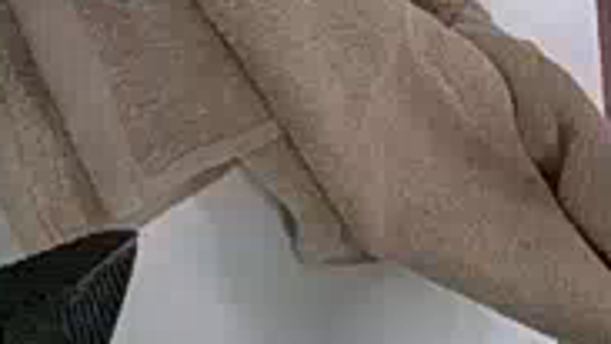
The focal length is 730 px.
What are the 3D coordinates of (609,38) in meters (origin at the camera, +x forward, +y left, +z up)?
(2.993, -1.331, 0.583)

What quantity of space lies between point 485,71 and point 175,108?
0.151 m

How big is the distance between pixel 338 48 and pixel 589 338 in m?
0.179

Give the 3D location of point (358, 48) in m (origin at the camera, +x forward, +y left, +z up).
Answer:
(0.284, -0.022, 0.049)

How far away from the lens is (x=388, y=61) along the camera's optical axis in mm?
296

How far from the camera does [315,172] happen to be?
0.297 m

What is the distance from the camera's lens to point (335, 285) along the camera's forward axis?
14.55 inches

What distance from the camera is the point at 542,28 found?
20.11 inches

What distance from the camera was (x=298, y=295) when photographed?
350 millimetres

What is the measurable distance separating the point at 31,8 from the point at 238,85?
0.259 ft

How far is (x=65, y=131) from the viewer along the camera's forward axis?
9.61 inches

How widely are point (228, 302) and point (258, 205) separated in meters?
0.042

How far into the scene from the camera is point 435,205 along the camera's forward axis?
0.318 metres

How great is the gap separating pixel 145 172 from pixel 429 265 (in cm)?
13.2

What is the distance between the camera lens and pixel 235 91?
0.902 feet

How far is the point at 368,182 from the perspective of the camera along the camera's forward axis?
0.984 feet

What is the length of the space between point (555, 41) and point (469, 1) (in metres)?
0.196

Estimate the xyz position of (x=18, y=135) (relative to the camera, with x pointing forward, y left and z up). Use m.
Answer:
(0.233, 0.087, 0.012)
